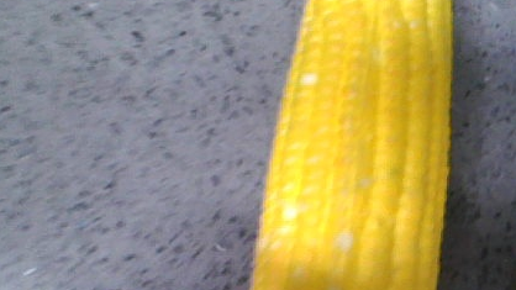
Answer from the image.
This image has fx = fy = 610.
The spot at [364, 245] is 46 mm above the work surface.
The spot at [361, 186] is 46 mm above the work surface.
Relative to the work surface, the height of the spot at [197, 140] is 0 mm.
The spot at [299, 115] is 38 mm above the work surface.
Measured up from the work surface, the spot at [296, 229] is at 42 mm.
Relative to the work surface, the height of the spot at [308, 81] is 38 mm.
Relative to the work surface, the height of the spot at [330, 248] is 46 mm.
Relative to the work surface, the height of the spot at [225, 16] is 0 mm.
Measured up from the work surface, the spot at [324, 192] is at 44 mm.
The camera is 199 mm above the work surface.
